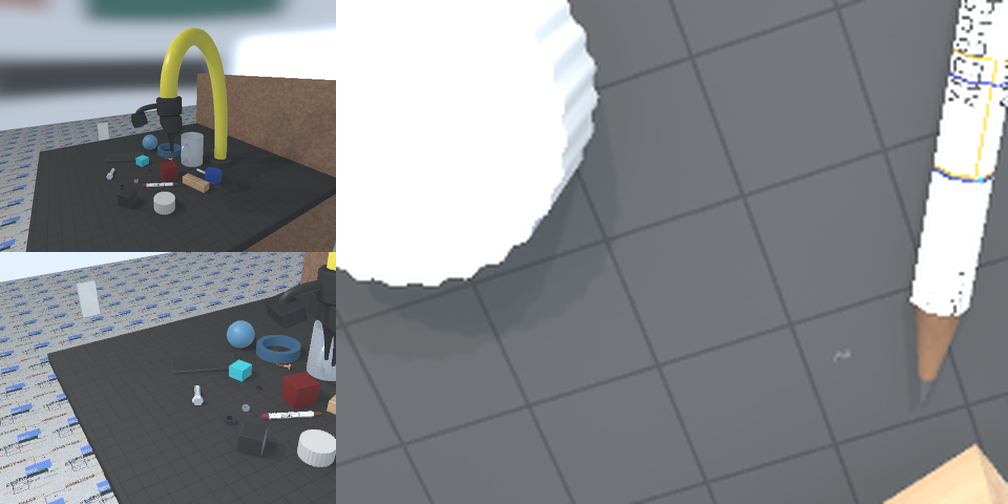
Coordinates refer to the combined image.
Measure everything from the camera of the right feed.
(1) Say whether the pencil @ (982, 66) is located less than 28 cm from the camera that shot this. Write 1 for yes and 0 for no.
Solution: 1
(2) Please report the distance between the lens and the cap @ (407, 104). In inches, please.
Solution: Approx. 7.6 in
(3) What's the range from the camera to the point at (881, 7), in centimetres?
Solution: Approx. 20.8 cm
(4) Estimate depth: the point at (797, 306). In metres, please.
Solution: Approx. 0.230 m
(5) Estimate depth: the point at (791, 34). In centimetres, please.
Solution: Approx. 21.2 cm
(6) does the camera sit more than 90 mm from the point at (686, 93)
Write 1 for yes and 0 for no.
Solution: 1
